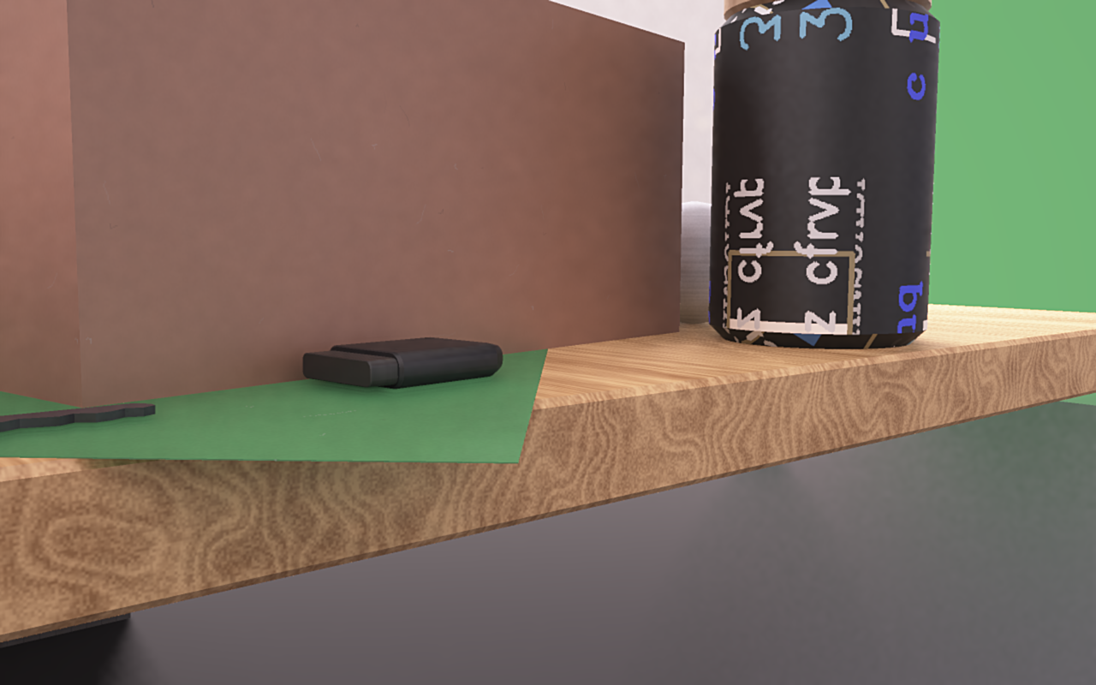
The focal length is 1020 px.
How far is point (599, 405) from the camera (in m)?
0.257
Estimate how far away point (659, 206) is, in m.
0.413
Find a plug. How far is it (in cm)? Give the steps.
Position in the image: (403, 362)
Edges: (303, 372), (502, 355)
Size in pixels = sqrt((502 - 303)^2 + (372 - 355)^2) = 200 px
True size ≈ 5.3 cm
Depth = focal length * true size / size in pixels = 1020 * 5.3 / 200 = 27.0 cm
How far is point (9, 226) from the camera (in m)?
0.243
